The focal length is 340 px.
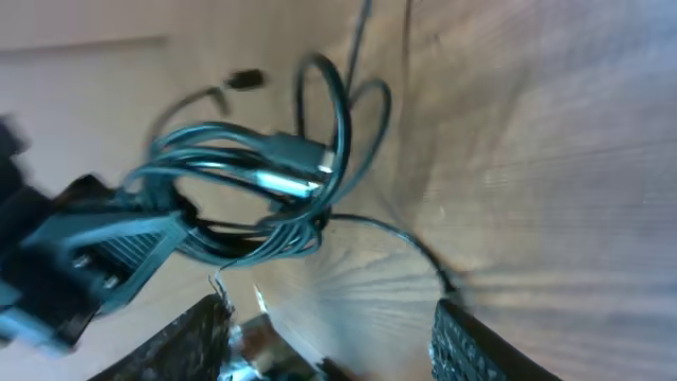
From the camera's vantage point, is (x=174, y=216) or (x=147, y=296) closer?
(x=174, y=216)

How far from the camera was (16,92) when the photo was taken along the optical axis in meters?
0.672

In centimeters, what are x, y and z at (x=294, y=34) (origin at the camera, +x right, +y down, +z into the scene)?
(-3.5, -13.1, 29.0)

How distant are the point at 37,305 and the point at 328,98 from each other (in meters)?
0.226

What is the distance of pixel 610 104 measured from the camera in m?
0.118

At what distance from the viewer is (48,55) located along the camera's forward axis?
2.300ft

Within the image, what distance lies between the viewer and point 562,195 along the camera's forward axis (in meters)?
0.141

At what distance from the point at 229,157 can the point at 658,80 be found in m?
0.162

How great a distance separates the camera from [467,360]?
73 mm

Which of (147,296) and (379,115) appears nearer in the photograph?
(379,115)

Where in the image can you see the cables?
[270,185]

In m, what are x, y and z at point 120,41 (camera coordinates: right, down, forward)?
(-0.493, -0.337, 0.778)

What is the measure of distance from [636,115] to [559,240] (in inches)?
2.34

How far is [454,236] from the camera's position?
204 millimetres

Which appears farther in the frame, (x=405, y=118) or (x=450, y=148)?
(x=405, y=118)

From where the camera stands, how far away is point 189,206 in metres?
0.193

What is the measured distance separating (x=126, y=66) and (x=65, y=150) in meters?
0.230

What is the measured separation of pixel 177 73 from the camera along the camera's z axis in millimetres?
844
